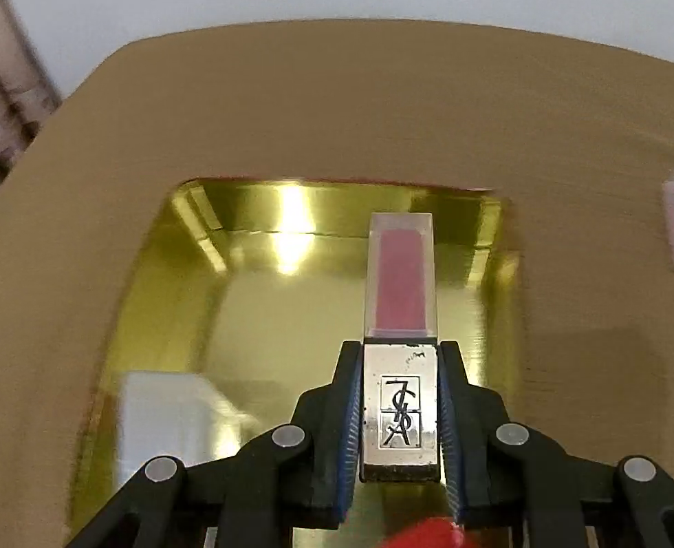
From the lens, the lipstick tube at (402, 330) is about 0.11 m away.
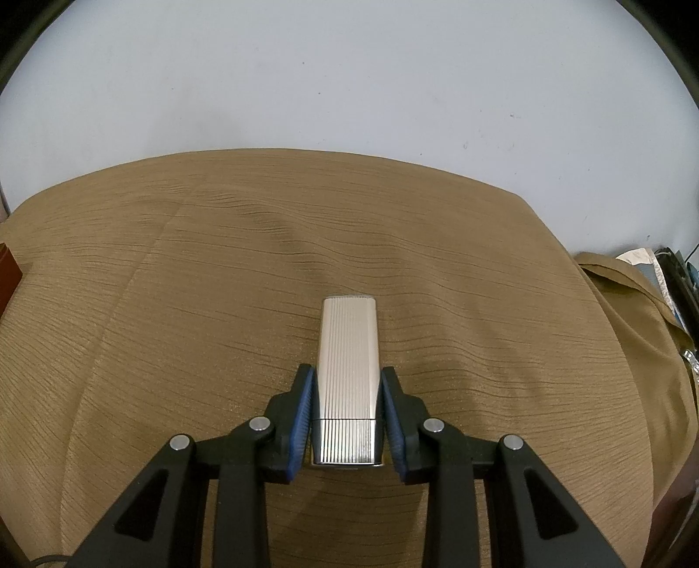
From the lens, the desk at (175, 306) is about 0.16 m away.
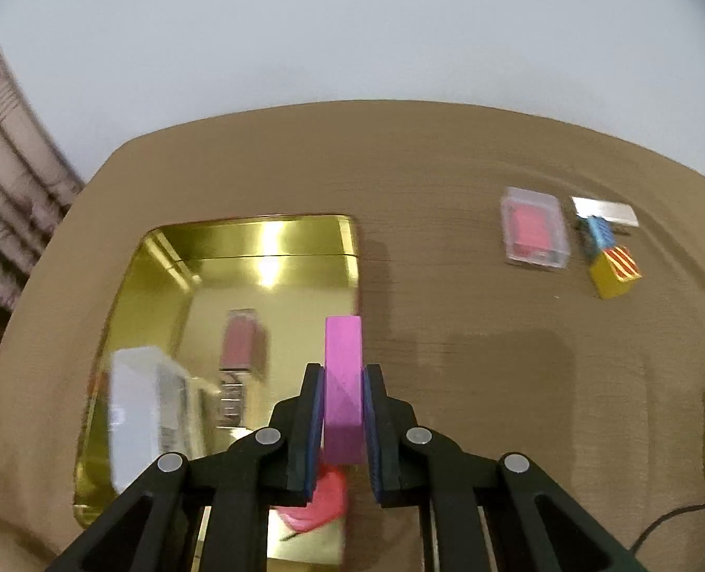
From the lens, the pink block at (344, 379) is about 0.11 m away.
